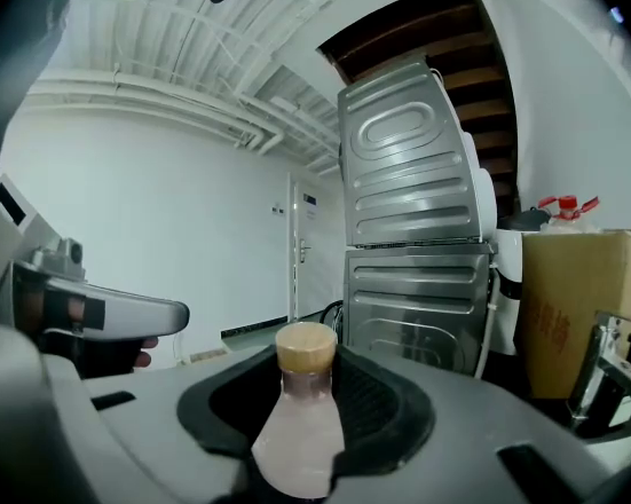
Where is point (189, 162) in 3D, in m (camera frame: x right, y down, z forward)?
(-1.279, -0.941, 1.421)

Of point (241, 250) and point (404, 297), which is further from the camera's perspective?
point (241, 250)

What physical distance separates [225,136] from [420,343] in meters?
2.409

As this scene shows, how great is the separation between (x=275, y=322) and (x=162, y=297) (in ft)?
4.443

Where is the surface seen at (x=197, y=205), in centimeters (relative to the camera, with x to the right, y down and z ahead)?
(-117.3, -47.6, 149.4)

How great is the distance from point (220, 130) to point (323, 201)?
6.074ft

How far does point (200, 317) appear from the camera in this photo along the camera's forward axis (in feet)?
4.758

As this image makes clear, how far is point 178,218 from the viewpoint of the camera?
1355 millimetres

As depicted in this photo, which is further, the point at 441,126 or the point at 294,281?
the point at 294,281

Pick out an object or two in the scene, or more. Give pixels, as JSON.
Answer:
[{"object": "bottle", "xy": [297, 440]}]

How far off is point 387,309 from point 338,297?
8.518 feet

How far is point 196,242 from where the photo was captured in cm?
147.9

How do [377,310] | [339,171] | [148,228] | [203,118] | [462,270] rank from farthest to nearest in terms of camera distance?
1. [339,171]
2. [203,118]
3. [148,228]
4. [377,310]
5. [462,270]

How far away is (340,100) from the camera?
2.376 ft

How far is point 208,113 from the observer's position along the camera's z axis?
1.272 meters

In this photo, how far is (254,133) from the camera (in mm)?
1681

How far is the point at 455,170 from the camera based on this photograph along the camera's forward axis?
1.431 feet

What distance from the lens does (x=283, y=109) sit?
1500 millimetres
